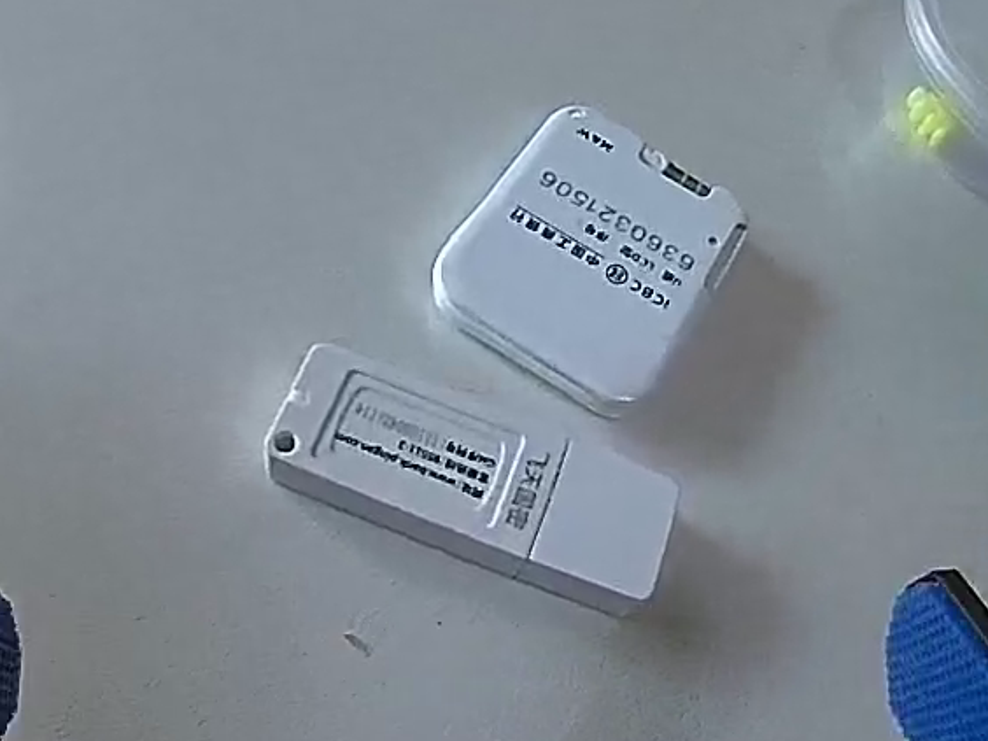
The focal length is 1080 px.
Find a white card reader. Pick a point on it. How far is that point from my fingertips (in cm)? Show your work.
Where the fingertips would meet: at (455, 577), depth ≈ 13.1 cm
White card reader: at (552, 512), depth ≈ 14.5 cm
Ahead = object depth - fingertip depth = 14.5 - 13.1 = 1.4 cm
Right of the fingertips ≈ 1.3 cm
Down from the fingertips ≈ -0.5 cm
Total distance = √(ahead² + right² + down²) = √(1.4² + 1.3² + (-0.5)²) = 2.0 cm
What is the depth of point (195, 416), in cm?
15.4
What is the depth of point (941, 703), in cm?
9.5
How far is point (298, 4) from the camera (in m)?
0.20
